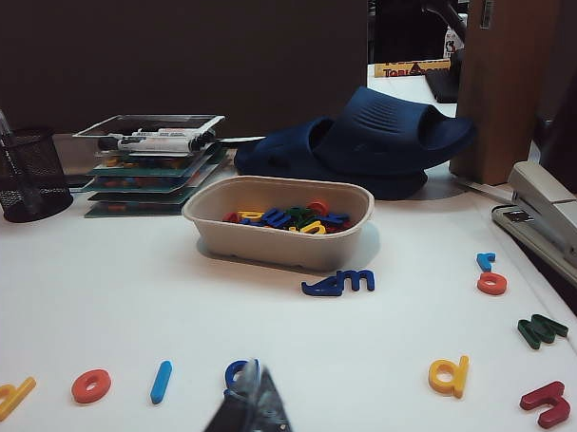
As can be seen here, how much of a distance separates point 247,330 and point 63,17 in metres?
0.57

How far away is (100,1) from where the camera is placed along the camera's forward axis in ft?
2.05

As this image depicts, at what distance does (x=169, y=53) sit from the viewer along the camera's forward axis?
65.7cm

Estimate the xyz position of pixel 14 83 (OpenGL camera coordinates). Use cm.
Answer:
(-43.1, 21.0, -68.9)

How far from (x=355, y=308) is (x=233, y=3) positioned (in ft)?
1.58

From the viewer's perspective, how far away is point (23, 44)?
0.66 metres

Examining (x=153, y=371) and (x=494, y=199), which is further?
(x=494, y=199)

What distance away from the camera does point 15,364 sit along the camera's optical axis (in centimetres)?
33.3

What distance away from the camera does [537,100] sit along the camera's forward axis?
49.5 cm

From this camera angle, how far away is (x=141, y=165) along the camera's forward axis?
56.7 cm

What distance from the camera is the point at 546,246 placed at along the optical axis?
393 millimetres

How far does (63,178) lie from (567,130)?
64.1 cm

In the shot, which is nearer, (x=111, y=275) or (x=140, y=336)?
(x=140, y=336)

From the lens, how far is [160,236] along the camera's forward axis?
0.49 m

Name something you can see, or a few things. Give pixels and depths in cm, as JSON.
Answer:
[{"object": "light blue bar", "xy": [161, 382], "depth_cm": 29.9}, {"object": "dark blue slipper", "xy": [367, 141], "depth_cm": 50.0}, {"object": "off-white oval bowl", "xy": [276, 230], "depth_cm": 38.5}]

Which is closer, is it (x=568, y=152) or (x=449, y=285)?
(x=449, y=285)

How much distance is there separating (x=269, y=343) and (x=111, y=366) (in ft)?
0.38

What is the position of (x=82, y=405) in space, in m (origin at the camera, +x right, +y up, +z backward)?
(-0.137, -0.127, -0.293)
